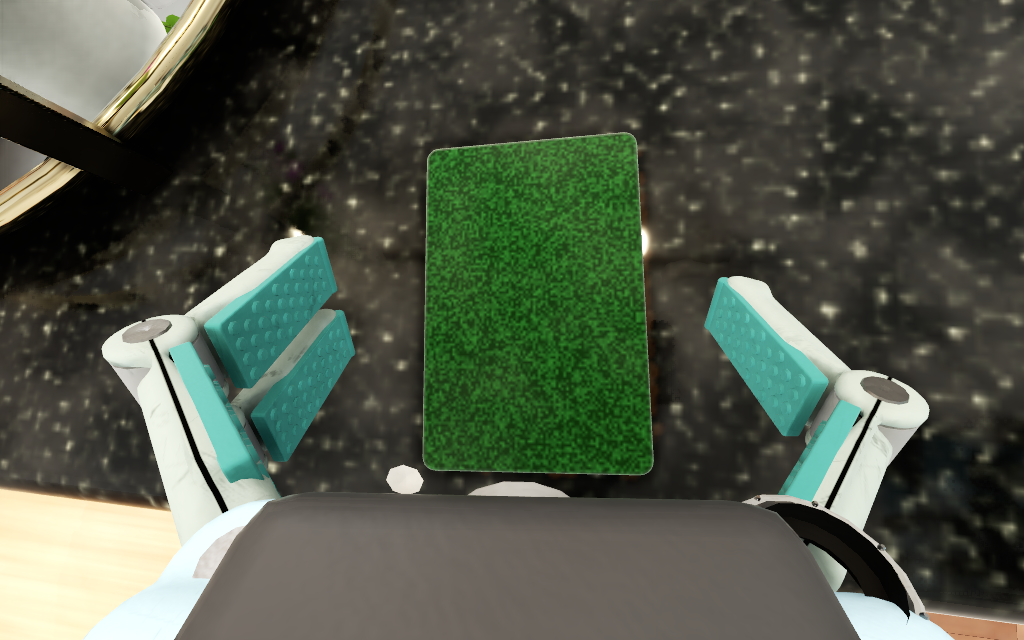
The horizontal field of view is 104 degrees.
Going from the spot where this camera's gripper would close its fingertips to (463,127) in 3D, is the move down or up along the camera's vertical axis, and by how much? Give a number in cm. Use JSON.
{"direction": "up", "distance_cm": 9.0}

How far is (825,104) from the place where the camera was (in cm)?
18.0

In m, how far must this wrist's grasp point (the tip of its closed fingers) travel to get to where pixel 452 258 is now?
0.07

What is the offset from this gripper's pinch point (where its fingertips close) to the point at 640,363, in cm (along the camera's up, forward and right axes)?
(-2.5, 3.7, 5.0)

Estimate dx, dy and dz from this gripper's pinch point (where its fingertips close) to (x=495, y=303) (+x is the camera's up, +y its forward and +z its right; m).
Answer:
(0.001, 0.048, -0.011)

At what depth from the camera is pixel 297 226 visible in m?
0.21

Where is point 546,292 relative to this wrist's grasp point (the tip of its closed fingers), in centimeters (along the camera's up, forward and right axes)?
(0.6, 4.6, 1.1)

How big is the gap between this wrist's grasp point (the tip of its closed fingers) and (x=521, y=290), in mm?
48

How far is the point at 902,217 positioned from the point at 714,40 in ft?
0.37

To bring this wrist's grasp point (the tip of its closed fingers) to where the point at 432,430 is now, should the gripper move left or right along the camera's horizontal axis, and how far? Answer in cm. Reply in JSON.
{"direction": "left", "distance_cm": 3.9}

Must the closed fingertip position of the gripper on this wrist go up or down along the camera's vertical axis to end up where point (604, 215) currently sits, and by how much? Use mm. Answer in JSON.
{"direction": "up", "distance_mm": 40}

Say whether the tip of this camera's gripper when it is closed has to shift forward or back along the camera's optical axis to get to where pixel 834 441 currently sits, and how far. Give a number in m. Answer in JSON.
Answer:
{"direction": "back", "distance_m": 0.060}

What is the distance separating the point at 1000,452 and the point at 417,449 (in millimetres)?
234

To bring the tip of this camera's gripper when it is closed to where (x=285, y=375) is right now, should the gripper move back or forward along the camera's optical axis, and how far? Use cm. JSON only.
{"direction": "back", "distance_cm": 2.4}

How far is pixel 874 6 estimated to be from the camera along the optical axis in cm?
18.2

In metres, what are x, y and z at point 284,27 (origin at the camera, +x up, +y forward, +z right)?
(0.164, 0.226, -0.127)

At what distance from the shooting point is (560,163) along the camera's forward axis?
0.606 ft

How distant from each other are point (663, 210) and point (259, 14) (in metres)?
0.25

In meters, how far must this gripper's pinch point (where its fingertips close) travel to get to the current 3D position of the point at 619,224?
0.07

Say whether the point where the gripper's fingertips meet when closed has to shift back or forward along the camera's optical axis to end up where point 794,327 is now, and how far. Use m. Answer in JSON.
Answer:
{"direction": "back", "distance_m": 0.031}
